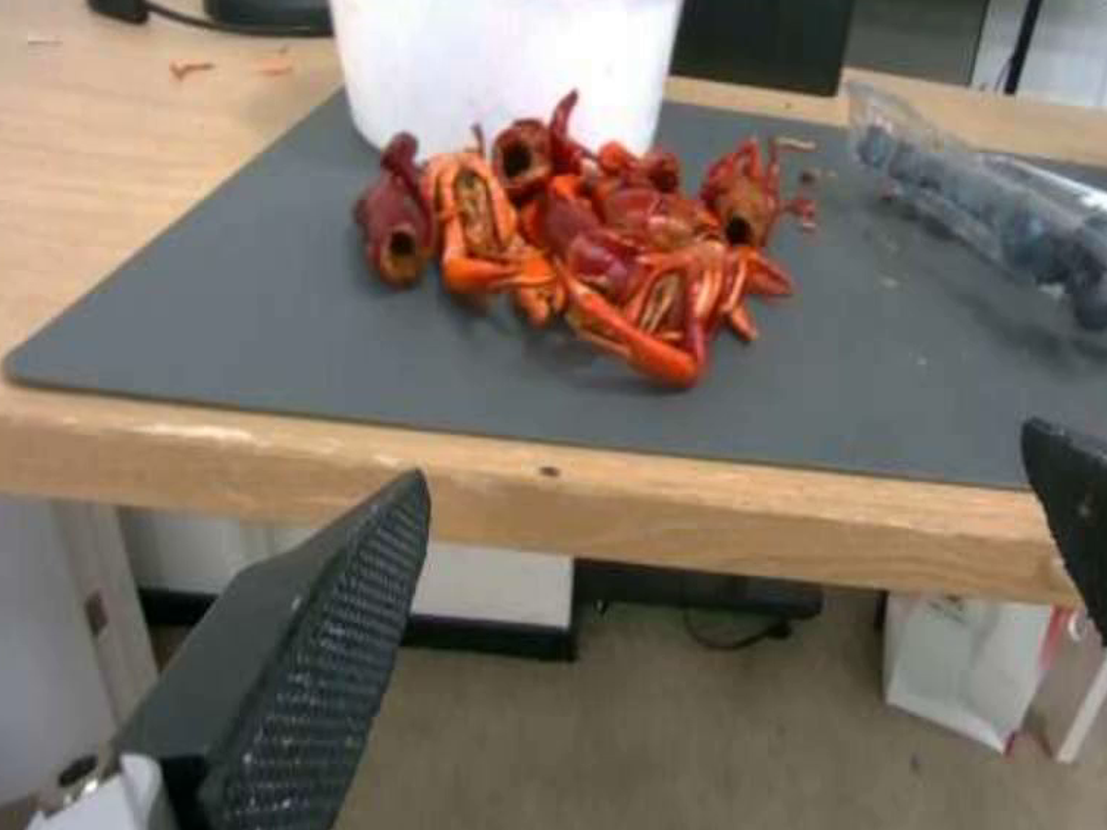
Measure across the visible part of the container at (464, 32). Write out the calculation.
True span ≈ 18.8 cm
Endpoints: (333, 20), (670, 53)
Span in pixels = √((670 - 333)² + (53 - 20)²) = 339 px
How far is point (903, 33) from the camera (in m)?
2.657
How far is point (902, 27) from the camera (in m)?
2.650
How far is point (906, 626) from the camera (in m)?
1.160
